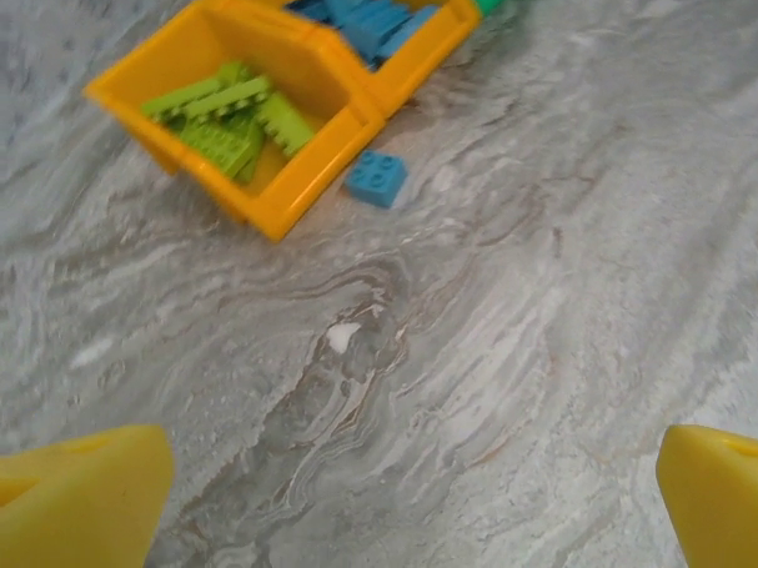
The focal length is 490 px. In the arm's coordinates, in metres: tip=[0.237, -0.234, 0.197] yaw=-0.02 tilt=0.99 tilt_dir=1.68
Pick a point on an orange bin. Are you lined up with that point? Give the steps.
Orange bin: pixel (301, 187)
Spot straight below the gripper: (482, 516)
Error right in the picture ≈ -0.101 m
Error up in the picture ≈ 0.191 m
Picture right, in the arm's axes = (cos(yaw), sin(yaw)) = (cos(-0.02), sin(-0.02)) = (1.000, -0.020)
Picture up, in the arm's axes = (-sin(yaw), cos(yaw)) = (0.020, 1.000)
Move = error right · picture right + error up · picture up = -0.101 · (1.000, -0.020) + 0.191 · (0.020, 1.000) = (-0.097, 0.193) m
Target = tip + move = (0.237, -0.234) + (-0.097, 0.193) = (0.140, -0.041) m
Length of the move = √((-0.097)² + 0.193²) = 0.216 m
Lined up (within 0.02 m)? 0.216 ≥ 0.02, so no
